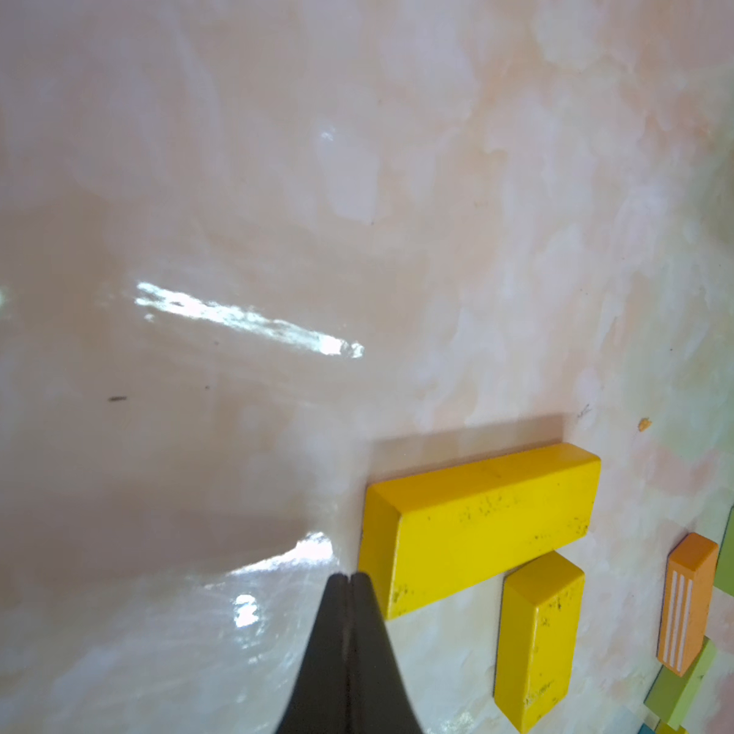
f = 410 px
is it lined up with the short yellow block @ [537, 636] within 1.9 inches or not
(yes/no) No
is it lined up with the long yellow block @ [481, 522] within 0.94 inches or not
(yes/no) No
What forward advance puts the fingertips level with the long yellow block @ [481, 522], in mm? 21 millimetres or so.
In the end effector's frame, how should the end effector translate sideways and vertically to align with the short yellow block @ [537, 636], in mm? It's 67 millimetres right and 62 millimetres down in the gripper's frame.
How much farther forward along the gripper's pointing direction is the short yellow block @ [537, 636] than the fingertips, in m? I'd say 0.028 metres.
